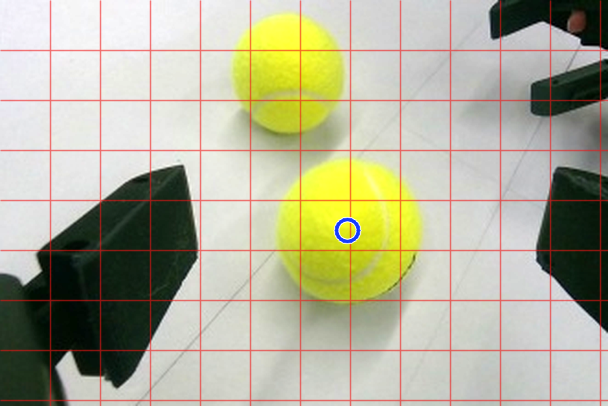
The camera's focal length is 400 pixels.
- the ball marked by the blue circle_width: 0.063 m.
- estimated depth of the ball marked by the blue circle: 0.156 m.
